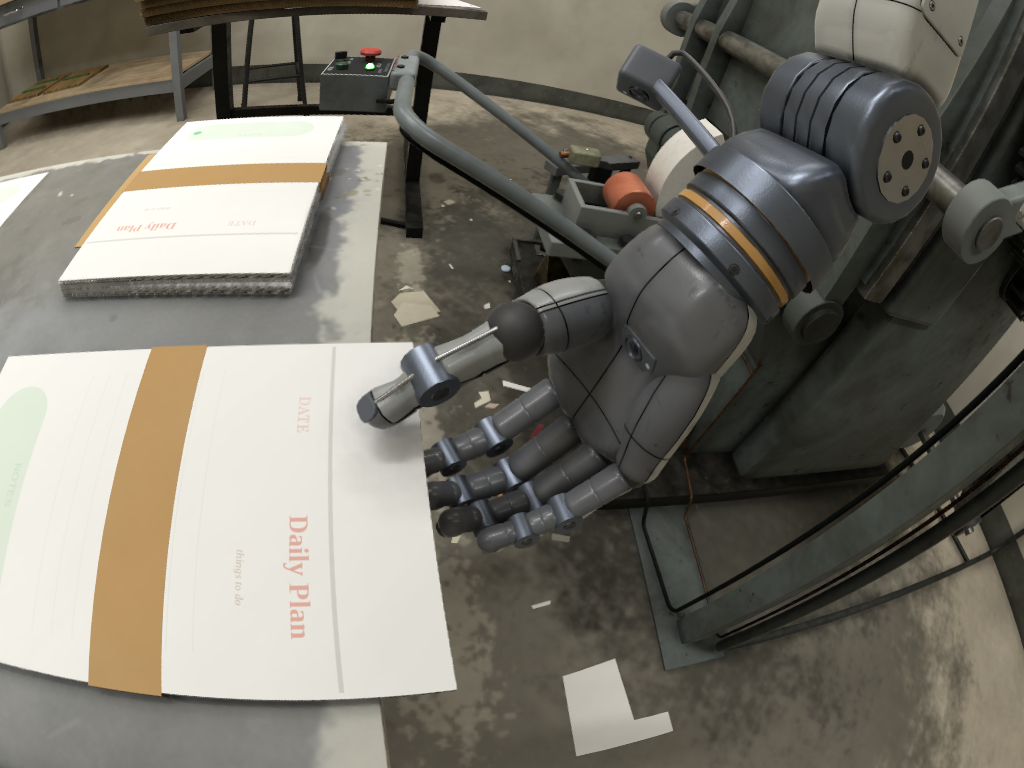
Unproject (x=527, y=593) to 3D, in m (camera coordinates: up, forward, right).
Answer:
(-0.383, 0.846, 0.028)

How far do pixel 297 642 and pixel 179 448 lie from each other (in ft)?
0.294

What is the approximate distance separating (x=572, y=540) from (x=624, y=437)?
792 millimetres

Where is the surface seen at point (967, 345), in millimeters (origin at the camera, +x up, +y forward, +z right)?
(84, 751, 996)

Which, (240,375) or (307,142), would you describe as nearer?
(240,375)

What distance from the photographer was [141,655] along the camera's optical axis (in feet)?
0.366

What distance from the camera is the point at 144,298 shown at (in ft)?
0.697

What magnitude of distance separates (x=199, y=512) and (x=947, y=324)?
1.104 meters

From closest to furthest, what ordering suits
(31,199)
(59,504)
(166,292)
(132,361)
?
(59,504) → (132,361) → (166,292) → (31,199)

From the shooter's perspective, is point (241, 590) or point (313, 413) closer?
point (241, 590)

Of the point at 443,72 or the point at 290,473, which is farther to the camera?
the point at 443,72

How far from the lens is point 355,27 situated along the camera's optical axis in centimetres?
211.4

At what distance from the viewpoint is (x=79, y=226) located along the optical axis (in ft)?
0.782

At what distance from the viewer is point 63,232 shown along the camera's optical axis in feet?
0.761

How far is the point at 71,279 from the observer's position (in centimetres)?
19.3

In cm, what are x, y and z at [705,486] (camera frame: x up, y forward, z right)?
(-22.7, 101.9, 42.8)

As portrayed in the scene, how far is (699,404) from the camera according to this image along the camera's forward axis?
174 mm

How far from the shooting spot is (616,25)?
225.6cm

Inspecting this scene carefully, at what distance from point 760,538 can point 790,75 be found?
1.102 metres

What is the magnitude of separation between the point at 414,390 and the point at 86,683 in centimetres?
16.5

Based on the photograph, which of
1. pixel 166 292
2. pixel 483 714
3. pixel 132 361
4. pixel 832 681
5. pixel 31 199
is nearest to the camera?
pixel 132 361

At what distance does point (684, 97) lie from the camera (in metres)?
1.069

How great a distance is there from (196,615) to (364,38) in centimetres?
293.7
